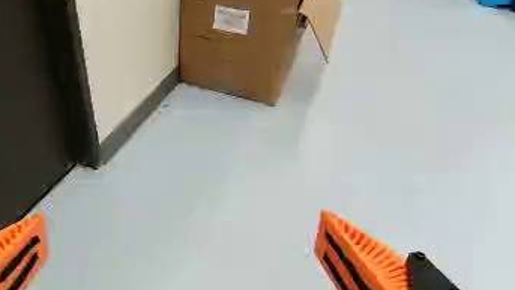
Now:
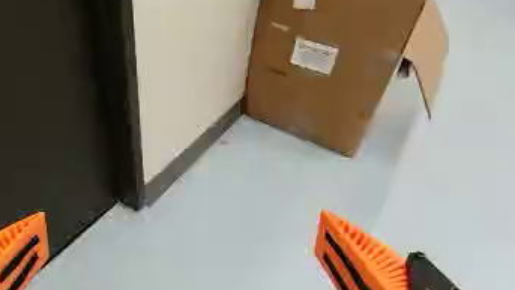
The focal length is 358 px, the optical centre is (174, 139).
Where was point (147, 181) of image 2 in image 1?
[102, 142]
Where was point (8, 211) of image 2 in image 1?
out of view
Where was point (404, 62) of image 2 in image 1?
[301, 17]
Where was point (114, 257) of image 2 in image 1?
[80, 209]
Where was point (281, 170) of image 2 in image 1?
[217, 123]
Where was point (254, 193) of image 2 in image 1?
[196, 143]
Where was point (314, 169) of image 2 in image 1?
[244, 119]
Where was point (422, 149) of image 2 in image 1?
[330, 94]
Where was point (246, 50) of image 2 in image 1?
[175, 22]
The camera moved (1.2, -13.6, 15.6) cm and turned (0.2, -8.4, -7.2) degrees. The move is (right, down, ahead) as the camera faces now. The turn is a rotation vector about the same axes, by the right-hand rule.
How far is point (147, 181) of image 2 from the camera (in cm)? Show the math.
Match in image 1: (102, 142)
Lens distortion: small
Without the rotation = (102, 142) rotated by (-0.2, 8.4, 7.2) degrees = (155, 138)
Parallax in y = 138 - 181 = -43 px
Pixels from centre = 138 - 139 = -1 px
Depth = (focal length · move down - pixels from centre · move ahead) / parallax = (358 · (-13.6) - (-1) · 15.6) / (-43) = (-4868.8 - (-15.6)) / (-43) = -4853.2 / (-43) = 112.9 cm
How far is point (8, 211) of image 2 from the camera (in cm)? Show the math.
Match in image 1: out of view, so can't triangulate
Estimated depth ≈ 78.3 cm
